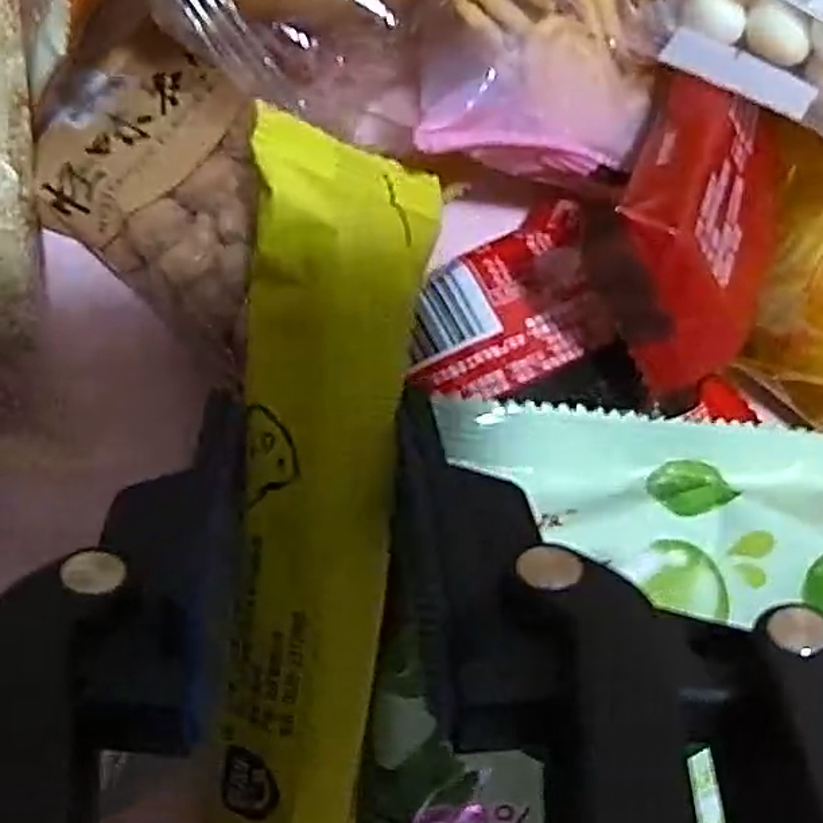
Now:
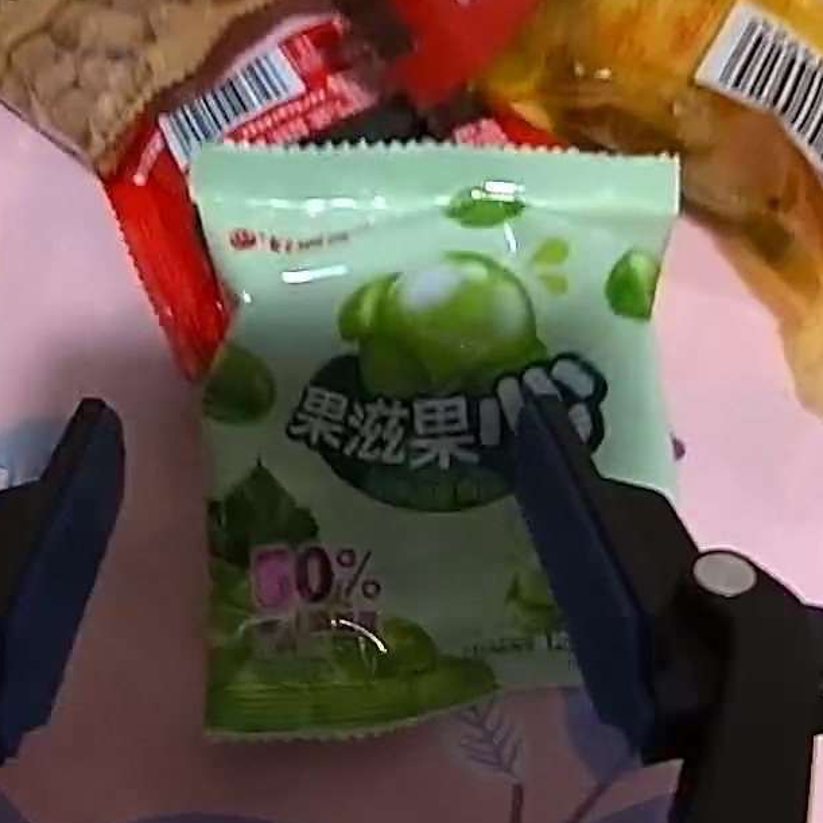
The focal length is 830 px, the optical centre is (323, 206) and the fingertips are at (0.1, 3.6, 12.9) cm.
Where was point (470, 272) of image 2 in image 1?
[673, 559]
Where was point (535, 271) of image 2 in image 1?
[734, 561]
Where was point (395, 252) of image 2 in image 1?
[603, 535]
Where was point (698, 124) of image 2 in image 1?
out of view
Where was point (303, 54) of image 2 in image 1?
[498, 282]
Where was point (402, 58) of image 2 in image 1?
[653, 343]
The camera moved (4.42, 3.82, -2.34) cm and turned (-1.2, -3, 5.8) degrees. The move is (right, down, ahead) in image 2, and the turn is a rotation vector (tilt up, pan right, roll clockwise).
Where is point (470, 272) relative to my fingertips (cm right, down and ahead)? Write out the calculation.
Match in image 1: (673, 559)
Lens distortion: too large to triangulate
Depth ≈ 13.4 cm
Right of the camera = (x - centre x) * depth / focal length = (470 - 323) * 13.4 / 830 = 2.4 cm
Down from the camera = (y - centre y) * depth / focal length = (272 - 206) * 13.4 / 830 = 1.1 cm
From the fingertips = (right, down, depth) - fingertips = (2.4, 1.1, 13.4) - (0.1, 3.6, 12.9) = (2.3, -2.5, 0.5) cm
Between the fingers? no
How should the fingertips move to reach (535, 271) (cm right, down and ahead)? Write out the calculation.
Match in image 1: (734, 561)
Lens distortion: too large to triangulate
Depth ≈ 13.3 cm
Right of the camera = (x - centre x) * depth / focal length = (535 - 323) * 13.3 / 830 = 3.4 cm
Down from the camera = (y - centre y) * depth / focal length = (271 - 206) * 13.3 / 830 = 1.0 cm
From the fingertips = (right, down, depth) - fingertips = (3.4, 1.0, 13.3) - (0.1, 3.6, 12.9) = (3.3, -2.6, 0.4) cm
Between the fingers? no
